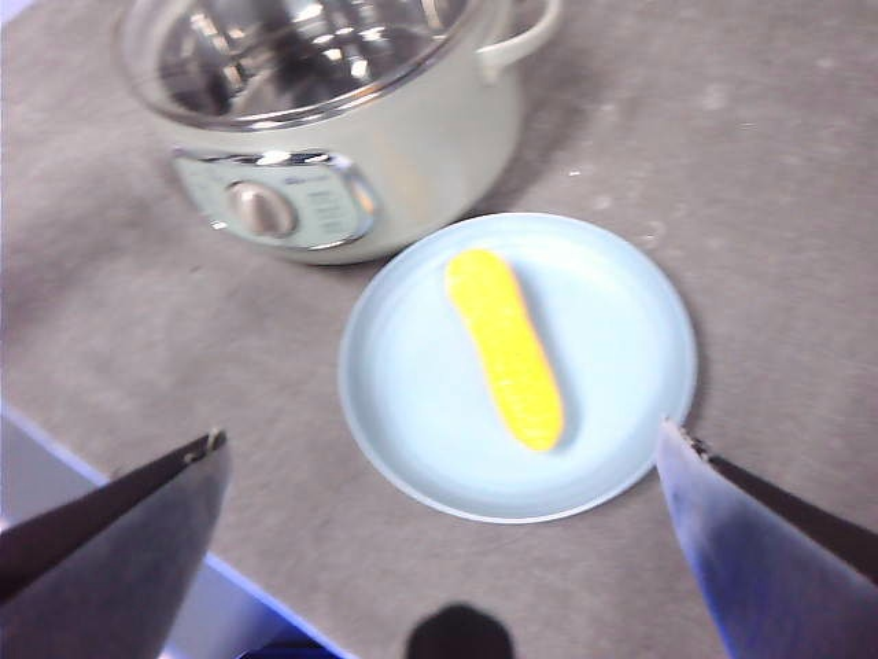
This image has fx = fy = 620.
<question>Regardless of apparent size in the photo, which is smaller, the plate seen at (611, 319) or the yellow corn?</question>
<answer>yellow corn</answer>
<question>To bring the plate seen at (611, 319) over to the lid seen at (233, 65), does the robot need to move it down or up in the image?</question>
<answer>up</answer>
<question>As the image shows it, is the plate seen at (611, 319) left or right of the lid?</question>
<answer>right</answer>
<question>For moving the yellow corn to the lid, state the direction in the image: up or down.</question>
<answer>up</answer>
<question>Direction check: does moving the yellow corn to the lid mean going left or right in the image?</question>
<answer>left</answer>
